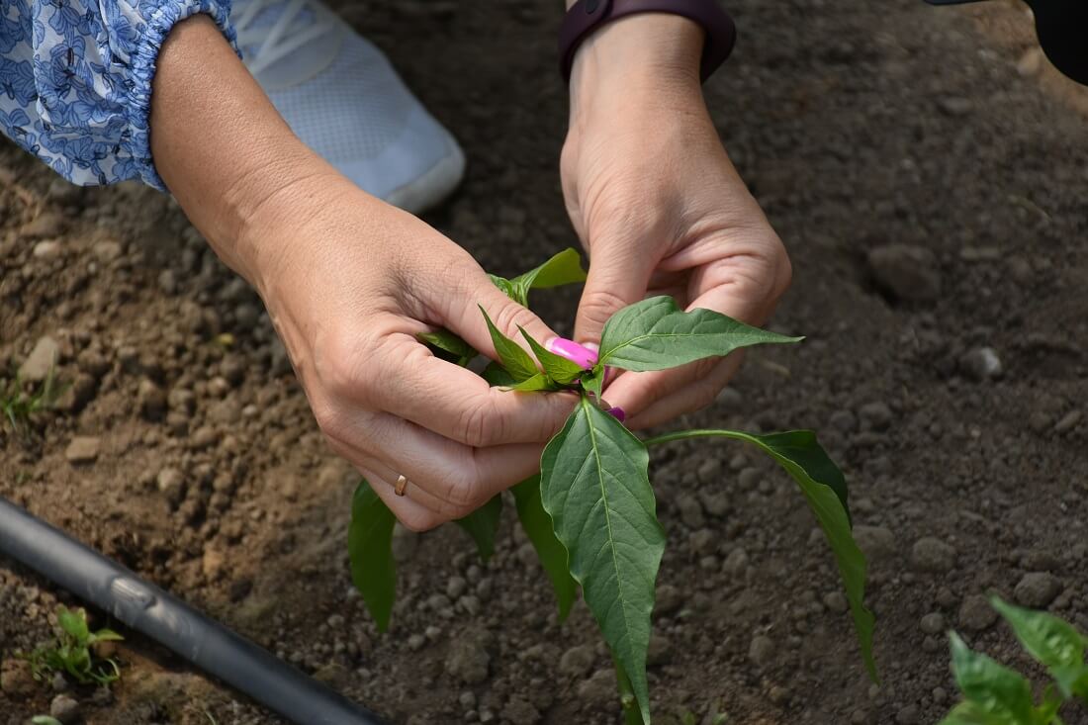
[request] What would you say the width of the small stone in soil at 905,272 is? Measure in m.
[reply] 0.02 m.
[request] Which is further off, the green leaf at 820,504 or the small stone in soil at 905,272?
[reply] The small stone in soil.
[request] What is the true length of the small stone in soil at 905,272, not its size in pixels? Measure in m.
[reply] 0.03 m.
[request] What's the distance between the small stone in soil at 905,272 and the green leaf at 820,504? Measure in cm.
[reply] 24 cm.
